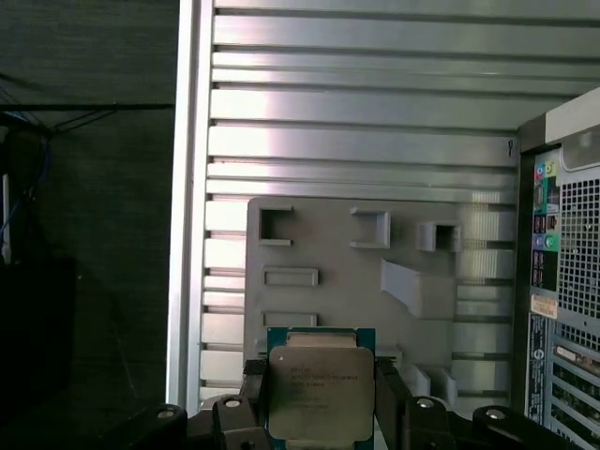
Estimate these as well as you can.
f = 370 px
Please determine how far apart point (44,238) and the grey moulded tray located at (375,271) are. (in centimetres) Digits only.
128.0
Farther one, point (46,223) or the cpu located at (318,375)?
point (46,223)
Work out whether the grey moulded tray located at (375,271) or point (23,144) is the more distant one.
point (23,144)
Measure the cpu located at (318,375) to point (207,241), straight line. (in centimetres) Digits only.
27.2
